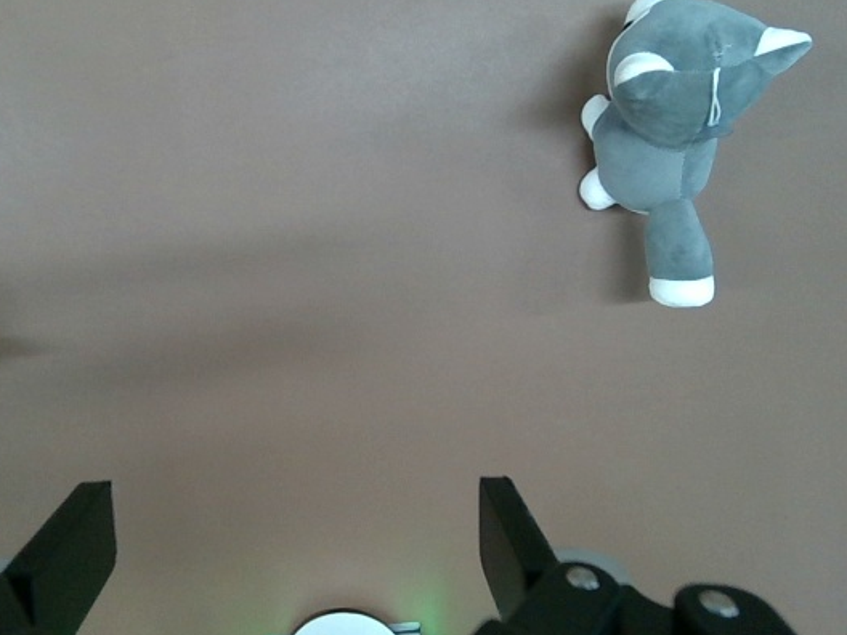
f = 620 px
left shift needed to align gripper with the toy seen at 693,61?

nope

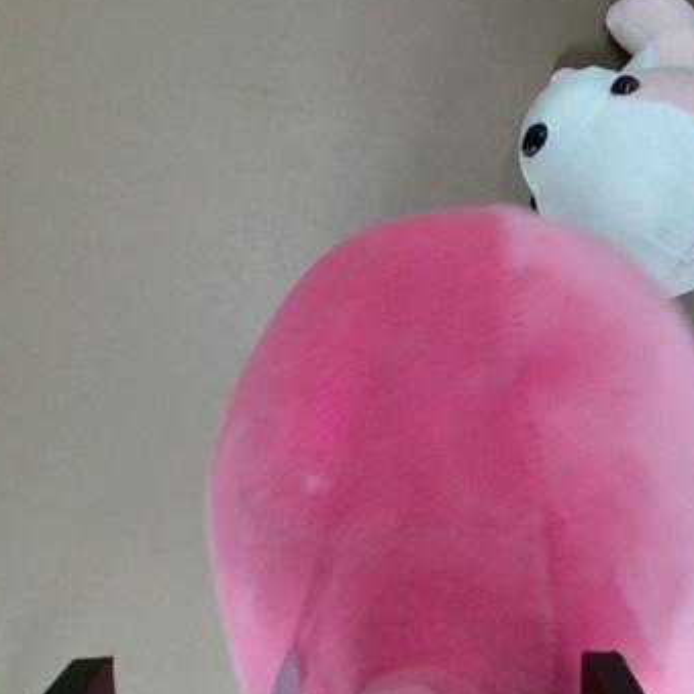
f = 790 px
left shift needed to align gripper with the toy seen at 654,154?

nope

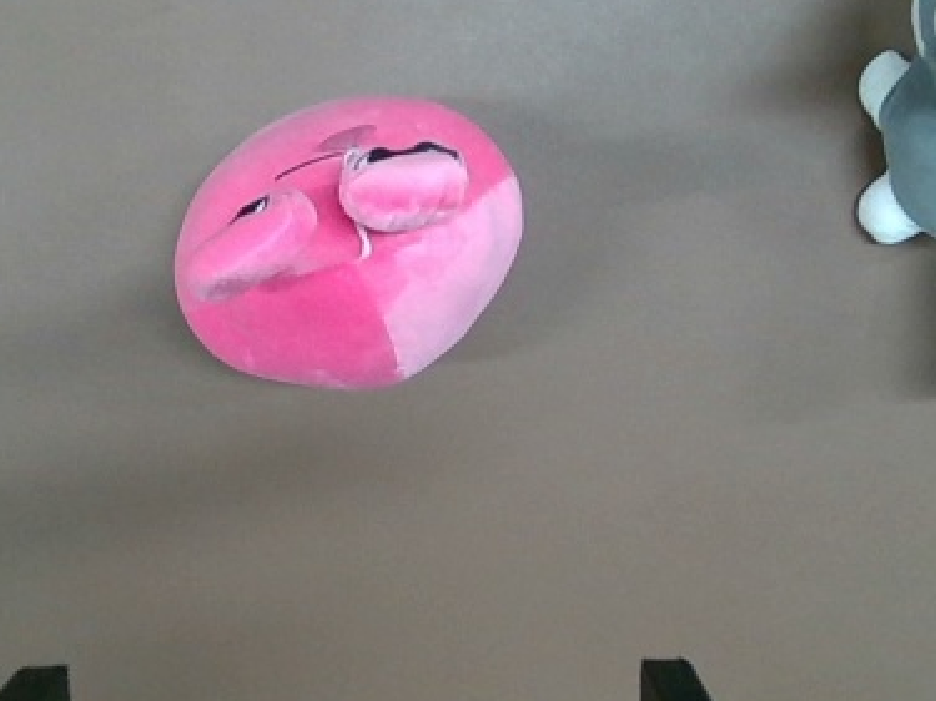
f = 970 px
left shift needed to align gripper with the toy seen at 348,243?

yep

